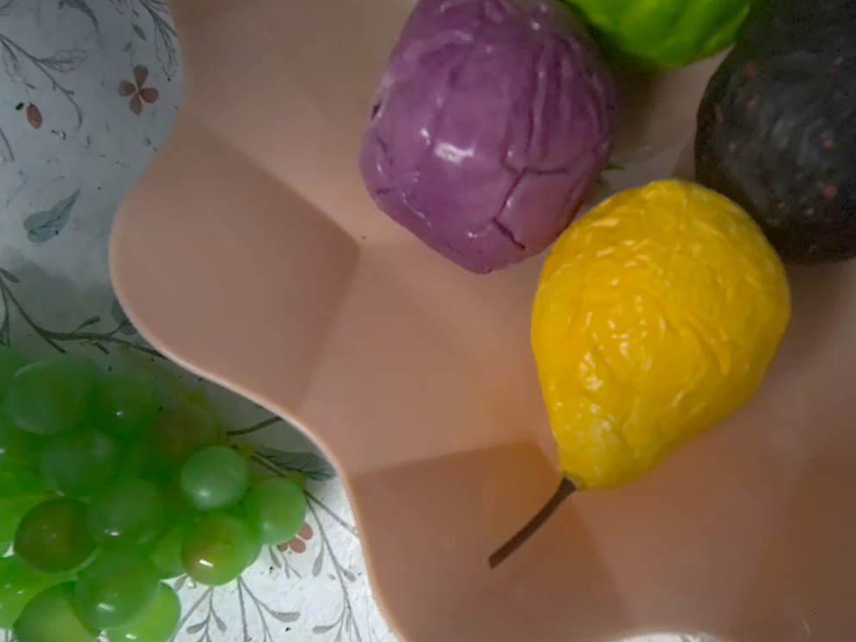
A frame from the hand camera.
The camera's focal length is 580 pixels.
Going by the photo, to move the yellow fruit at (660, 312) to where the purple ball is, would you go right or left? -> left
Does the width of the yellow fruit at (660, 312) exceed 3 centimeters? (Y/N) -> Y
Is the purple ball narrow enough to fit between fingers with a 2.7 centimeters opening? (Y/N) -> N
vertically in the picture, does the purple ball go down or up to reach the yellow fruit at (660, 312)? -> down
